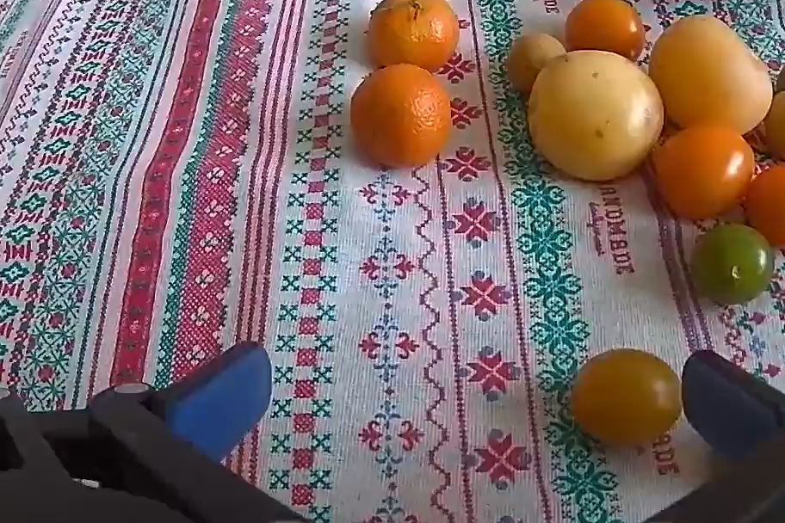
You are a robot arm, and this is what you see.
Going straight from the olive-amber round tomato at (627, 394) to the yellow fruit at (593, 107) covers 10 centimetres.
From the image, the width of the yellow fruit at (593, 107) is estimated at 5 centimetres.
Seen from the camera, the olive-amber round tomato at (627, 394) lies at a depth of 17 centimetres.
